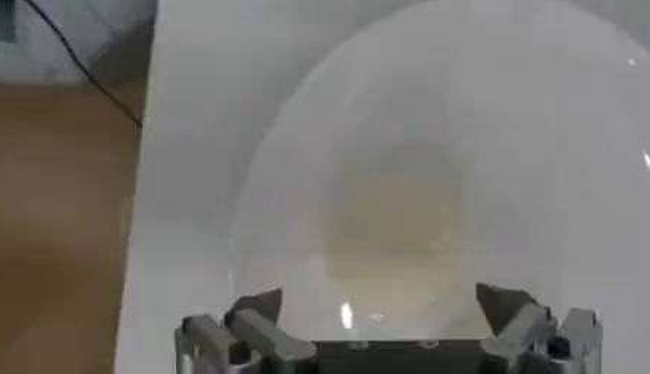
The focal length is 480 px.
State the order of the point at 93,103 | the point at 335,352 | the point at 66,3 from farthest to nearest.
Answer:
the point at 93,103, the point at 66,3, the point at 335,352

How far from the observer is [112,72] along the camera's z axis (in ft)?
2.681

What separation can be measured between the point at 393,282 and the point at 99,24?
691 mm

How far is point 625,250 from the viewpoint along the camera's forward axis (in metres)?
0.293

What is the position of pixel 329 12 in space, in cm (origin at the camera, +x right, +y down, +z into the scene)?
(0.3, -10.1, 27.8)

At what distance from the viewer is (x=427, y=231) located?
0.284m

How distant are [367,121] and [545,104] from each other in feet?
0.366

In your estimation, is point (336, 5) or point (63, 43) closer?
point (336, 5)

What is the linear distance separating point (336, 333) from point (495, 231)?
114mm

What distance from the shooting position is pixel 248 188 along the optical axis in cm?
25.7

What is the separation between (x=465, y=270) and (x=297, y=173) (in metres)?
0.119

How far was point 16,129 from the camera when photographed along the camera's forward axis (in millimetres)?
1012

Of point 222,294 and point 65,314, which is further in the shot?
point 65,314

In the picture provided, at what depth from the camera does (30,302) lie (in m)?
1.039

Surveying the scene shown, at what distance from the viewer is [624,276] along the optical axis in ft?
0.966

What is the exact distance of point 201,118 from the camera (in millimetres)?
275

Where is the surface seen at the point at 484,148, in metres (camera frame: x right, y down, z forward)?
(0.097, -0.023, 0.284)

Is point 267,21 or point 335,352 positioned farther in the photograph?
point 267,21

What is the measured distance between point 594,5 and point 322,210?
0.219 metres

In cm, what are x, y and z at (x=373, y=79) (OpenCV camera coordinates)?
(2.7, -6.0, 26.6)

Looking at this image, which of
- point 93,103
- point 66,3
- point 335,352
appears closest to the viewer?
point 335,352

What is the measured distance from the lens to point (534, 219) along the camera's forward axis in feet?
0.950

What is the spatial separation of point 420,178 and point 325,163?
58 mm
